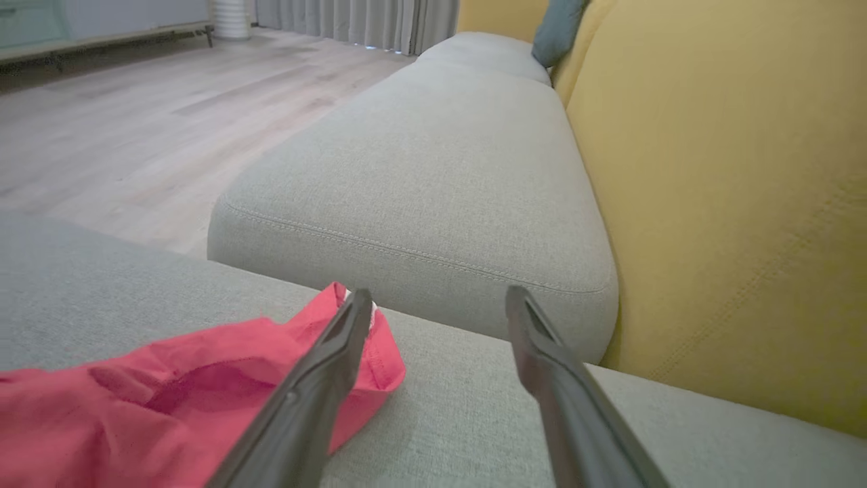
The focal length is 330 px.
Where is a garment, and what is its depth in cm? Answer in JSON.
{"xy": [131, 421], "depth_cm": 12.3}
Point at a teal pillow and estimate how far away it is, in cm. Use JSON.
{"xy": [558, 29], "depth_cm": 126.0}
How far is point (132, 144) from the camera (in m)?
1.15
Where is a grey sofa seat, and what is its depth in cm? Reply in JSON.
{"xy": [420, 202], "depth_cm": 42.9}
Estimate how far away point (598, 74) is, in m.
0.86
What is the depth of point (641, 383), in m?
0.27
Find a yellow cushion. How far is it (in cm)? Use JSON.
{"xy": [718, 107], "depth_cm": 35.4}
